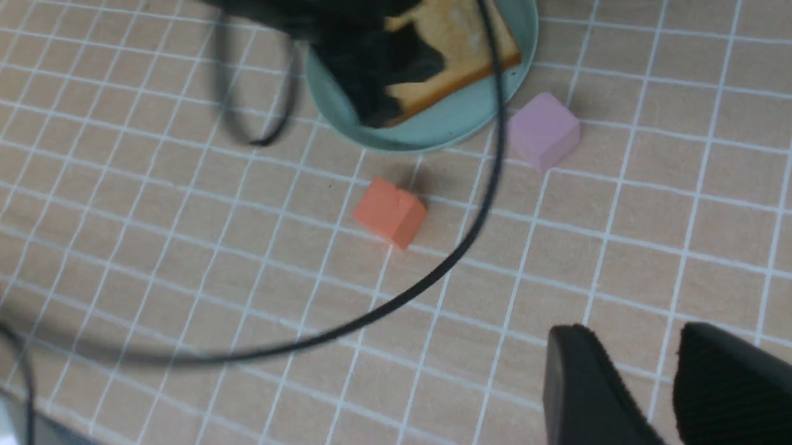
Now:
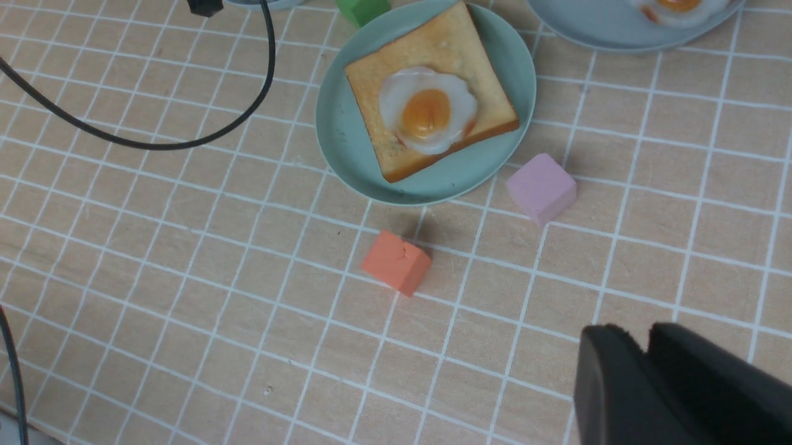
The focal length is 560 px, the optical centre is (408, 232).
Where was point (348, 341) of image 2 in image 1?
[339, 297]
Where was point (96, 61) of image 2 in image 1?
[81, 17]
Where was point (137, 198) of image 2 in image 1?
[121, 155]
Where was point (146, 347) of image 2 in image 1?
[129, 308]
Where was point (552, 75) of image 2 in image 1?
[555, 17]
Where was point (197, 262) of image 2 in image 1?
[182, 220]
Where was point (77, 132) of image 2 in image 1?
[61, 90]
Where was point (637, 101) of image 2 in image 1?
[643, 40]
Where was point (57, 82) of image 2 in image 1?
[41, 39]
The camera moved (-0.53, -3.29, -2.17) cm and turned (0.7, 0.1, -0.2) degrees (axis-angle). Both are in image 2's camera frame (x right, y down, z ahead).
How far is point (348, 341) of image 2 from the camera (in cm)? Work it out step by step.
Match in image 1: (339, 297)
Lens distortion: small
With the camera's turn undone = (339, 297) rotated by (-0.7, -0.1, 0.2) degrees = (338, 304)
Shift in y = 304 - 341 = -37 px
Pixels from centre = 304 - 232 = 72 px
Depth = (focal length · move down - pixels from centre · move ahead) / shift = (560 · (-3.29) - 72 · (-2.17)) / (-37) = (-1842.4 - (-156.24)) / (-37) = -1686.16 / (-37) = 45.6 cm
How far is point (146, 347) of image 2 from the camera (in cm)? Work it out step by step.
Match in image 1: (129, 308)
Lens distortion: small
With the camera's turn undone = (129, 308) rotated by (-0.7, -0.1, 0.2) degrees = (127, 314)
Shift in y = 314 - 347 = -33 px
Pixels from centre = 314 - 232 = 82 px
Depth = (focal length · move down - pixels from centre · move ahead) / shift = (560 · (-3.29) - 82 · (-2.17)) / (-33) = (-1842.4 - (-177.94)) / (-33) = -1664.46 / (-33) = 50.4 cm
